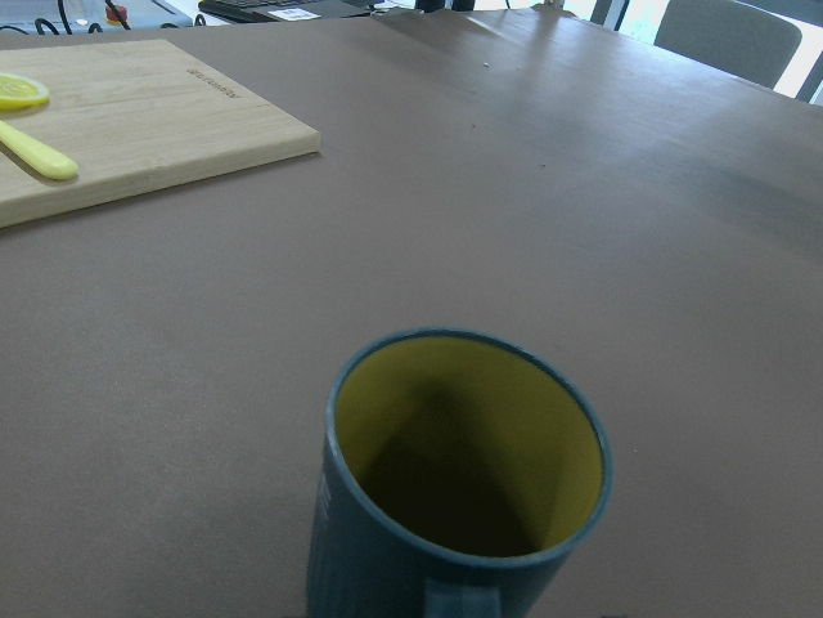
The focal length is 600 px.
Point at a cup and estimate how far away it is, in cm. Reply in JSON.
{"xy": [467, 475], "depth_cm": 22.2}
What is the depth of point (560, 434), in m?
0.191
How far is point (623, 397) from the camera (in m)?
0.339
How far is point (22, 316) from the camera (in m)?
0.296
